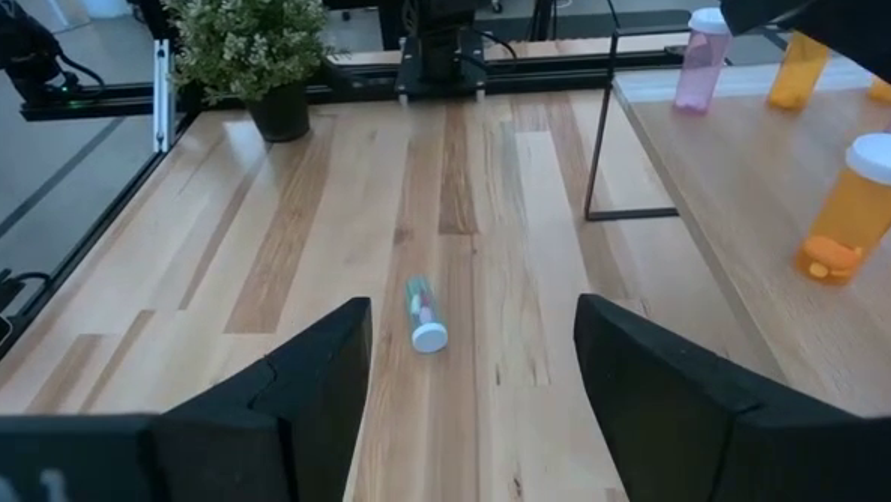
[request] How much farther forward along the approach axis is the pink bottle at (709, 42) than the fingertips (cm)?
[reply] about 22.5 cm
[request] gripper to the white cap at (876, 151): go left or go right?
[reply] right
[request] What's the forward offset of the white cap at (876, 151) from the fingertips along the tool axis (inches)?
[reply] about 3.4 in
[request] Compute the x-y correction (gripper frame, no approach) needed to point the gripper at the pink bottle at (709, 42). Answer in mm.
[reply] 162 mm right, 61 mm up
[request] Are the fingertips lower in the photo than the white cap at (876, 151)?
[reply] yes
